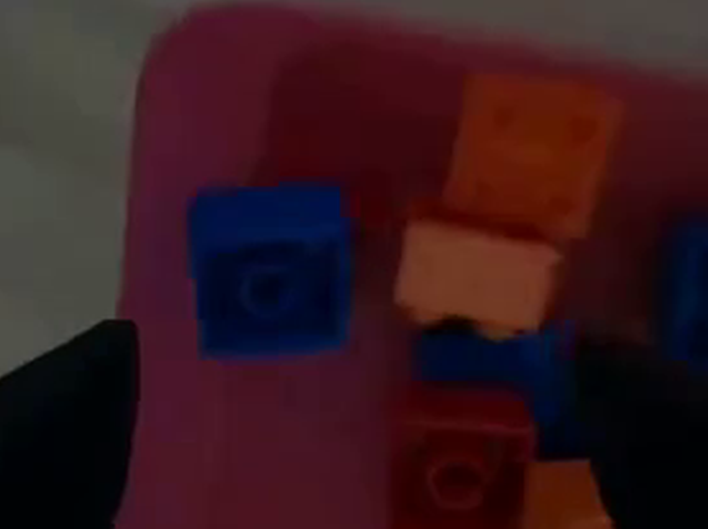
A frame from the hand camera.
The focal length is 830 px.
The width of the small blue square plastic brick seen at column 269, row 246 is 32 mm.
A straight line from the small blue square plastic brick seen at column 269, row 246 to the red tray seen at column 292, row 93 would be 53 mm long.
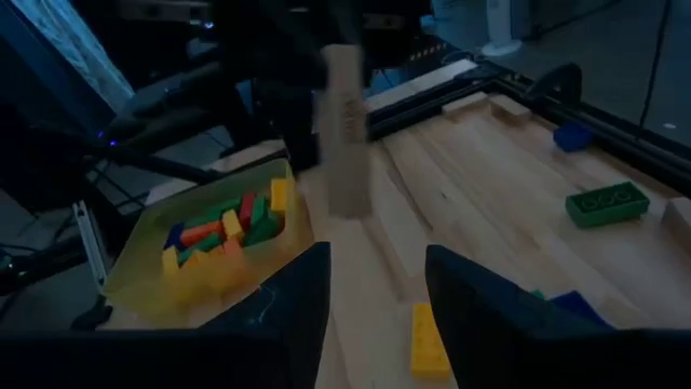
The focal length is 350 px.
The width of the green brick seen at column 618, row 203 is 39 mm.
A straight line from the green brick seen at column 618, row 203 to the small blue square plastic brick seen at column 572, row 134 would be 132 mm long.
